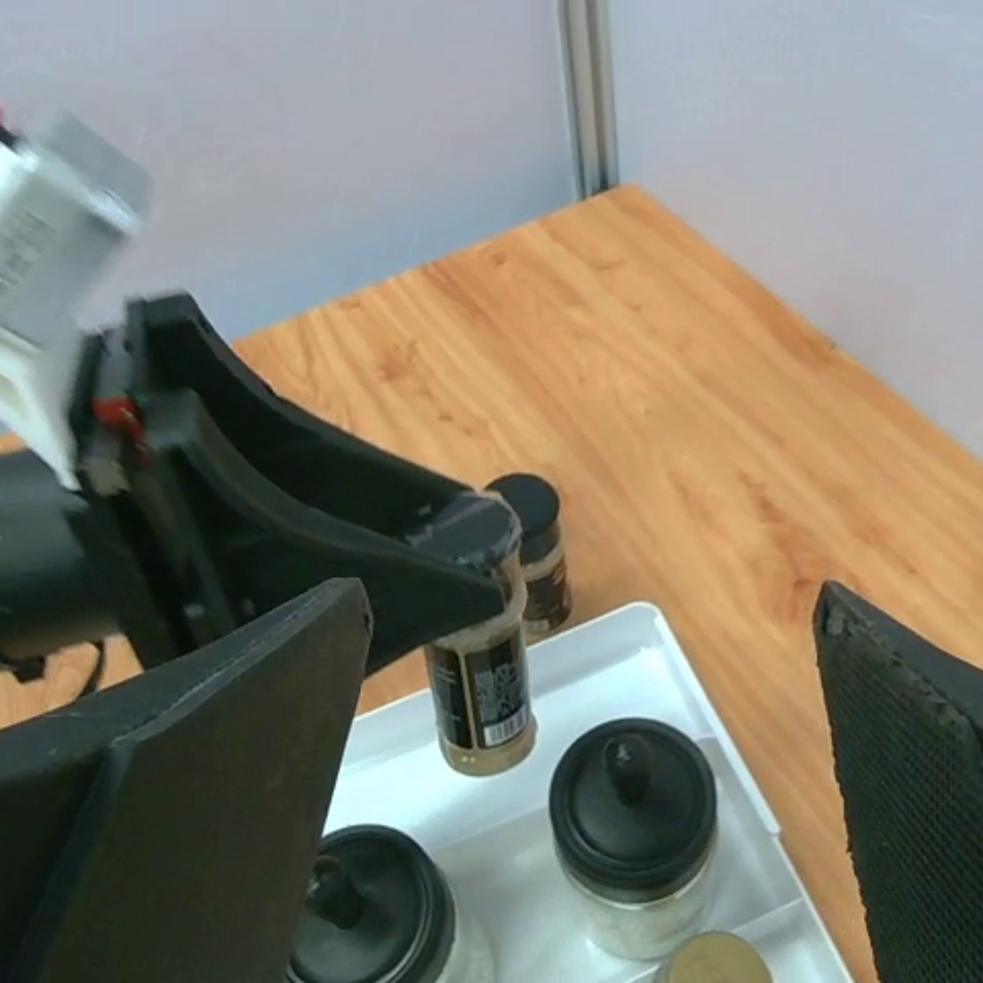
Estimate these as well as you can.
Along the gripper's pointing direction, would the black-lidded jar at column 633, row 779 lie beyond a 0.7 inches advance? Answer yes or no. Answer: Yes
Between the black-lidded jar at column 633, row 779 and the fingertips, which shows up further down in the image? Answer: The black-lidded jar at column 633, row 779 is further down in the image.
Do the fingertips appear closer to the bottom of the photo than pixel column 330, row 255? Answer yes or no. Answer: Yes.
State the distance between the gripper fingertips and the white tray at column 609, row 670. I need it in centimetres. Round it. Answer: It's 33 centimetres.
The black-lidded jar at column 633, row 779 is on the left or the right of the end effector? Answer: Easy: right.
